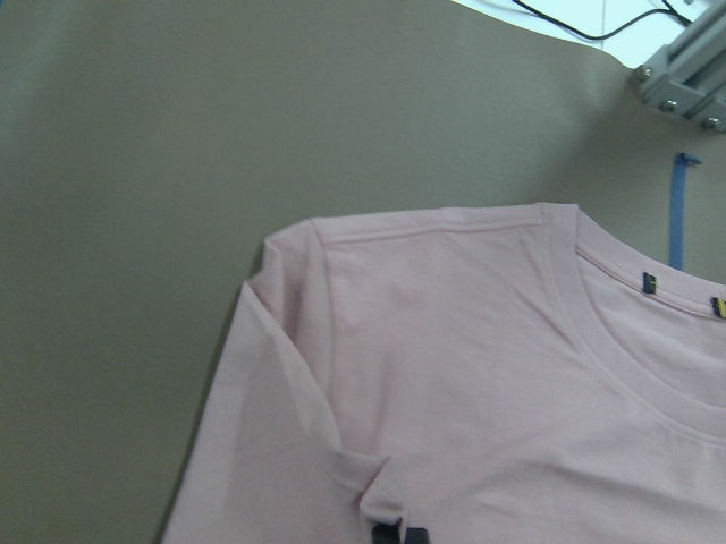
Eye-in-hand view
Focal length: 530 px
Question: Estimate, in the real 3D scene, the distance from the spot at pixel x=60, y=156 to the spot at pixel x=180, y=409.
A. 13 cm B. 5 cm C. 8 cm
Answer: A. 13 cm

Question: what is distance of the spot at pixel x=180, y=409 to the camera
A. 11 cm B. 6 cm C. 44 cm D. 22 cm
Answer: D. 22 cm

Question: Work out how far the spot at pixel x=343, y=70 is from the spot at pixel x=698, y=394.
A. 27 cm B. 39 cm
Answer: A. 27 cm

Question: Estimate the distance between the camera and the spot at pixel x=343, y=70.
A. 8 cm B. 4 cm C. 30 cm D. 15 cm
Answer: C. 30 cm

Question: Out of the spot at pixel x=60, y=156 and the spot at pixel x=698, y=394, which one is the farther away?
A. the spot at pixel x=60, y=156 B. the spot at pixel x=698, y=394
Answer: B. the spot at pixel x=698, y=394

Question: Need depth of the spot at pixel x=238, y=304 from the camera.
A. 24 cm B. 50 cm C. 6 cm D. 12 cm
Answer: A. 24 cm

